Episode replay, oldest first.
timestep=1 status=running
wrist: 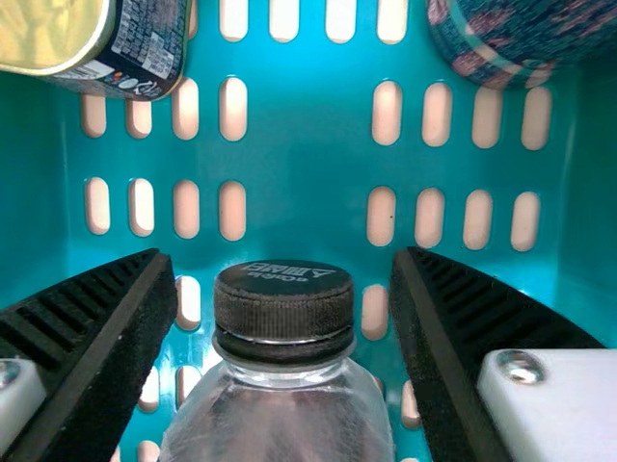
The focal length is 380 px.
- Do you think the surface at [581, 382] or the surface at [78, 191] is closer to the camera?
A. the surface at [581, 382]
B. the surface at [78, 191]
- A. the surface at [581, 382]
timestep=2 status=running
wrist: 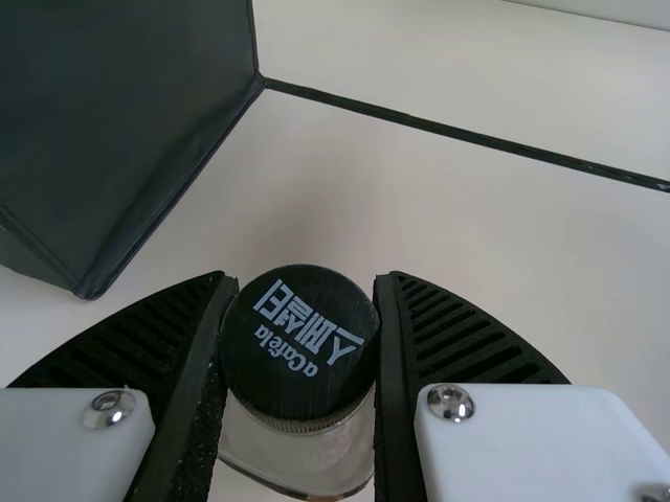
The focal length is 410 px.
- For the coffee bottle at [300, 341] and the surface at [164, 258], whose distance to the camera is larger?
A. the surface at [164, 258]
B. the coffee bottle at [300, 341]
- A. the surface at [164, 258]
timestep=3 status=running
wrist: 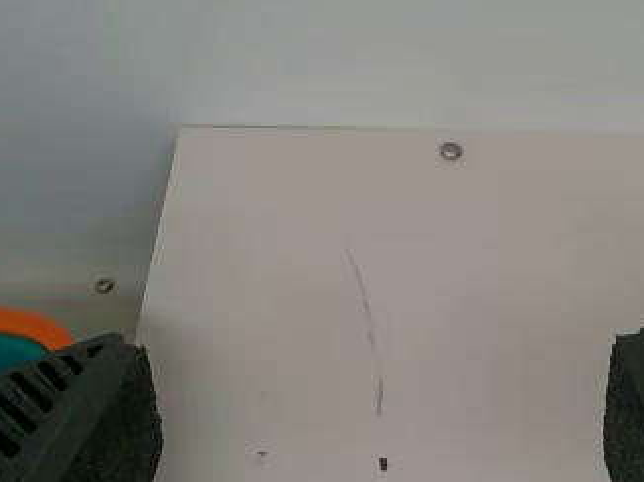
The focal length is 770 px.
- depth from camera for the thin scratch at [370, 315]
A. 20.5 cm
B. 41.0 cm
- B. 41.0 cm
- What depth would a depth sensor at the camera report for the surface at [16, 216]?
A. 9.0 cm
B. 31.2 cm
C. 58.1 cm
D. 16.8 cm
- C. 58.1 cm
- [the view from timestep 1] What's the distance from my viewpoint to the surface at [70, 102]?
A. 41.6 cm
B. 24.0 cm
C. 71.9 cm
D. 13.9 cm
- D. 13.9 cm
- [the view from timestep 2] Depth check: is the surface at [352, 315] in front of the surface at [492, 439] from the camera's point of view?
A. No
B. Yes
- A. No
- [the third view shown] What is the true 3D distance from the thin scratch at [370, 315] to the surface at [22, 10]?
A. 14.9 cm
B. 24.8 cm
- B. 24.8 cm
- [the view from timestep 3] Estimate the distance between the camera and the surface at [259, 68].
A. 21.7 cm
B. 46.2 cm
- B. 46.2 cm
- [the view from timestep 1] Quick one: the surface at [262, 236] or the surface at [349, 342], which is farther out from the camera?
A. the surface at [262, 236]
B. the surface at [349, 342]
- A. the surface at [262, 236]
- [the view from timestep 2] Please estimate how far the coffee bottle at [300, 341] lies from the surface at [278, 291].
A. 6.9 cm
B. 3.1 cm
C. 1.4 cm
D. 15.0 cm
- C. 1.4 cm
